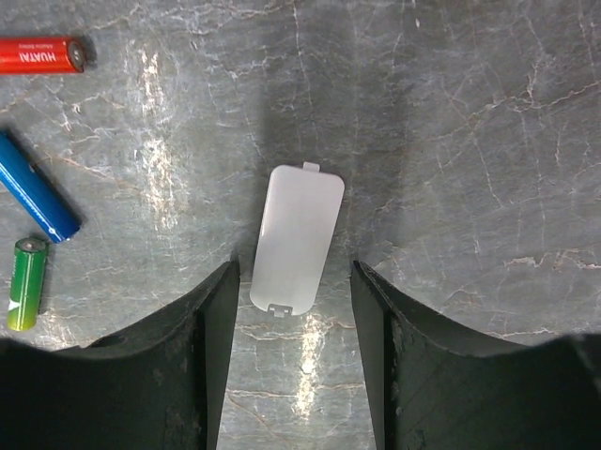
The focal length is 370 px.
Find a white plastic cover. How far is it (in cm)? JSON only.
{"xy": [303, 201], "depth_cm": 13.8}
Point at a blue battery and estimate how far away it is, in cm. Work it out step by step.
Position in the image: (38, 199)
Edge pixels: (18, 199), (42, 179)
Apparent size = sqrt((42 - 18)^2 + (199 - 179)^2) = 31 px
True size: about 1.0 cm
Depth = focal length * true size / apparent size = 370 * 1.0 / 31 = 11.9 cm
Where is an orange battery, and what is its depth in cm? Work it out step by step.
Position in the image: (54, 53)
Edge pixels: (42, 37), (42, 73)
Apparent size = 73 - 37 = 36 px
True size: about 1.0 cm
Depth = focal length * true size / apparent size = 370 * 1.0 / 36 = 10.3 cm
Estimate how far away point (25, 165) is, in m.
0.13
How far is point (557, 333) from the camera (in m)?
0.17
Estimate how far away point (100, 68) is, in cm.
11.8
